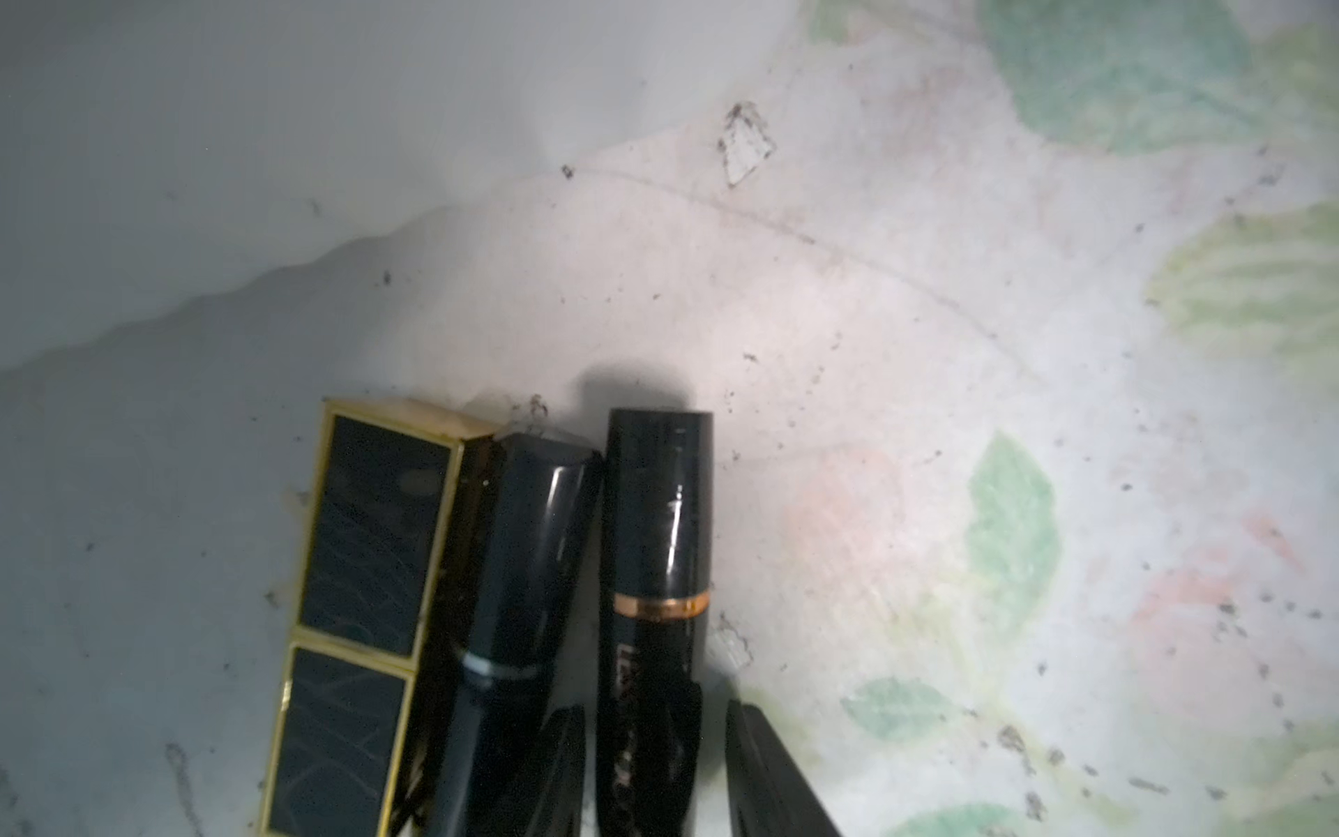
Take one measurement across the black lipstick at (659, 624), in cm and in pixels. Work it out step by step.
Actual size ≈ 1.8 cm
Edge pixels: (600, 622), (706, 626)
Size in pixels = √((706 - 600)² + (626 - 622)²) = 106 px
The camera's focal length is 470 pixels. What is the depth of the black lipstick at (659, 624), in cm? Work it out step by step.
Depth = focal length × actual size / size in pixels = 470 × 1.8 / 106 = 8.0 cm
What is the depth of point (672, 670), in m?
0.08
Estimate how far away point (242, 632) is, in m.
0.10
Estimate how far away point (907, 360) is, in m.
0.09
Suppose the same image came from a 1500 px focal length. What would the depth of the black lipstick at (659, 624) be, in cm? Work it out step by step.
Depth = focal length × actual size / size in pixels = 1500 × 1.8 / 106 = 25.5 cm
